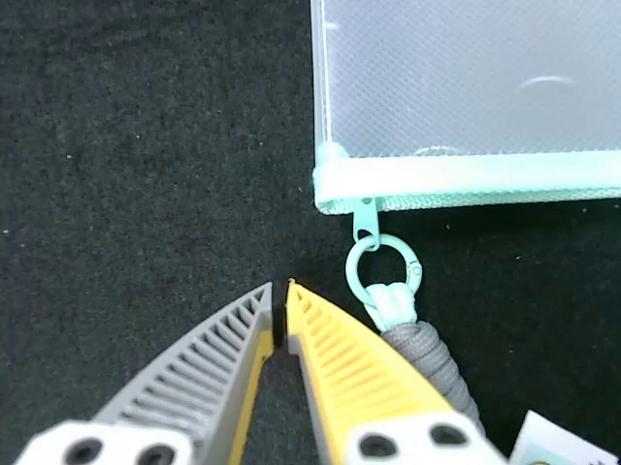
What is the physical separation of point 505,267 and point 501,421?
0.045m

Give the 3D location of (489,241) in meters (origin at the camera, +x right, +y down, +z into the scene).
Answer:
(0.057, 0.004, 0.134)

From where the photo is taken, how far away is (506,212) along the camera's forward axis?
0.134 m

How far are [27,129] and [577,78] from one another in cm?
18.0

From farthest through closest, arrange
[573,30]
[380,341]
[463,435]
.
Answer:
[573,30] > [380,341] > [463,435]

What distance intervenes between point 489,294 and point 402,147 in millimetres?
52

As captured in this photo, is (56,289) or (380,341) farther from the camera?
(56,289)

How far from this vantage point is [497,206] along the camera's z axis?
13.5 cm

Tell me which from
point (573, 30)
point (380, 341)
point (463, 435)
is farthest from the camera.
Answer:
point (573, 30)

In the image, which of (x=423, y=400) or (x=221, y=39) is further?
(x=221, y=39)

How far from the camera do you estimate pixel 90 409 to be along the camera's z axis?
0.139 meters

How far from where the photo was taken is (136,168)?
147 mm

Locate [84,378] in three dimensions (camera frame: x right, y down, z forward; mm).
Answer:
(-68, 48, 141)

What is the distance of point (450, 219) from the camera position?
136mm

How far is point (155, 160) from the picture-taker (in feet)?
0.480

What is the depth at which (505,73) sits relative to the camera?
139 mm

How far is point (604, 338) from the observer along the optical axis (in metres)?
0.129

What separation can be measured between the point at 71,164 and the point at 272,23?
0.270ft

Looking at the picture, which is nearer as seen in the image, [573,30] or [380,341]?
[380,341]

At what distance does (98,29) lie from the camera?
154mm

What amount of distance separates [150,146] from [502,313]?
0.402ft

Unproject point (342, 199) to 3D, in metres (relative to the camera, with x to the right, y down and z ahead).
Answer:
(0.011, -0.007, 0.117)

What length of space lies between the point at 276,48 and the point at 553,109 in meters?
0.089
